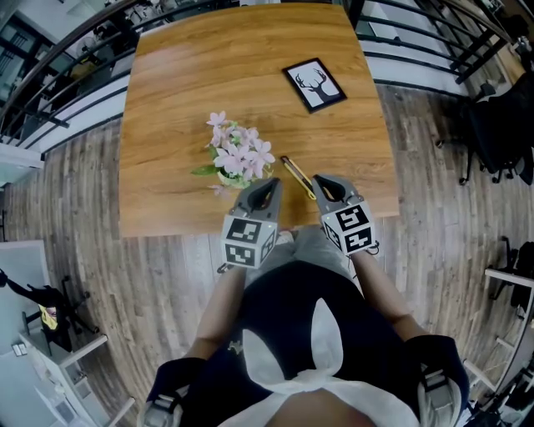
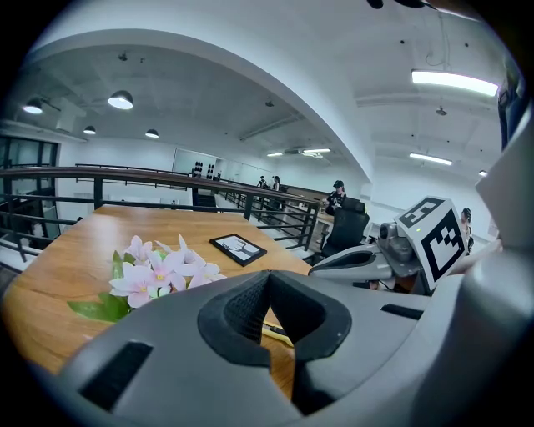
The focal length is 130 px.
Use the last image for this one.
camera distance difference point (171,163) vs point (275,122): 0.83 m
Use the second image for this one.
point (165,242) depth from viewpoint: 0.40 m
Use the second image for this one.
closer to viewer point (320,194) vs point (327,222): point (327,222)
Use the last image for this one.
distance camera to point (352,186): 4.26 m
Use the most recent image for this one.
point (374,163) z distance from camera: 3.49 m
